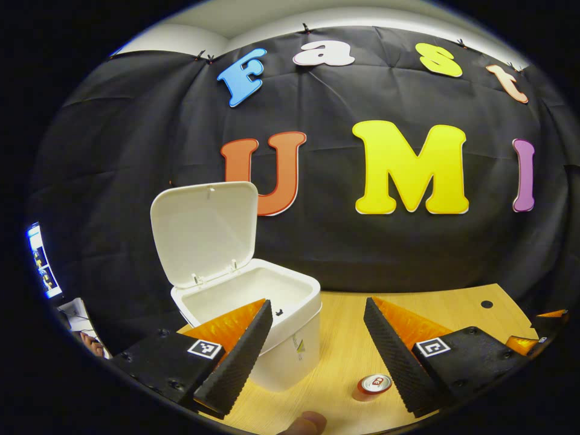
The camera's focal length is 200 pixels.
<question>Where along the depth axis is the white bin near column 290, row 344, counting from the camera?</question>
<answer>223 mm</answer>
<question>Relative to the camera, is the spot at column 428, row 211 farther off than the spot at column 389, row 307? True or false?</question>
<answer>true</answer>
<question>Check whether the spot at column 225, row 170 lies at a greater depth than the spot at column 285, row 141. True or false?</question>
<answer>true</answer>
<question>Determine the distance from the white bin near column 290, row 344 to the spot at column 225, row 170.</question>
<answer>643 mm</answer>
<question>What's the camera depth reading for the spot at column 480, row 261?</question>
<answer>378 mm</answer>
